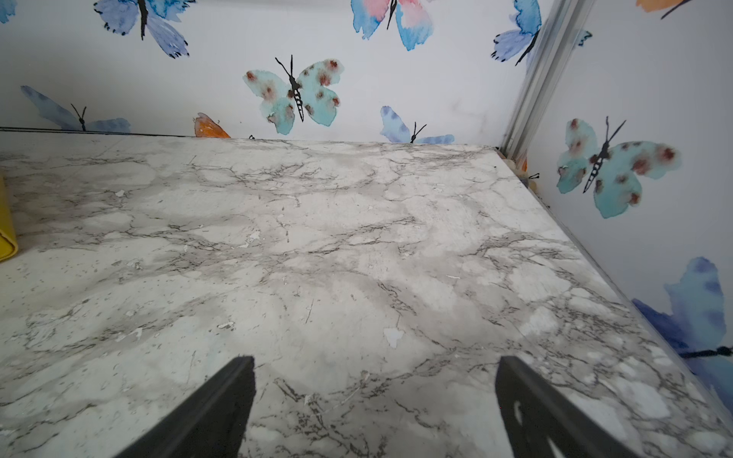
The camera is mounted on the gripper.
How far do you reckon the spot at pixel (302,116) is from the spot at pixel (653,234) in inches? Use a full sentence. From the spot at pixel (302,116) to the spot at pixel (653,234) it is 18.8 in.
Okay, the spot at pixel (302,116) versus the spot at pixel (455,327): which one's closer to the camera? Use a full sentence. Of the spot at pixel (302,116) and the spot at pixel (455,327), the lower depth value goes to the spot at pixel (455,327).
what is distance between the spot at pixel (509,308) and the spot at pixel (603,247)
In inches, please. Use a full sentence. A string stretched from the spot at pixel (509,308) to the spot at pixel (603,247) would measure 8.3 in.
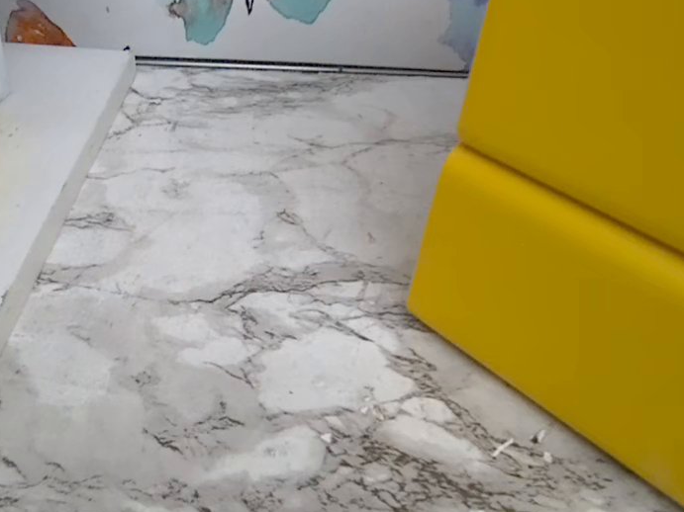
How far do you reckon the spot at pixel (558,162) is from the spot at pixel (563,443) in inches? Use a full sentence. From the spot at pixel (558,162) to the spot at pixel (563,443) it is 3.8 in.
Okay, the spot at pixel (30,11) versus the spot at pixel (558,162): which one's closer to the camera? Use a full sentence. Of the spot at pixel (30,11) and the spot at pixel (558,162), the lower depth value goes to the spot at pixel (558,162).
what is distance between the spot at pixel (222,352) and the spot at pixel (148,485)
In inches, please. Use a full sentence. A string stretched from the spot at pixel (222,352) to the spot at pixel (148,485) would measure 2.5 in.
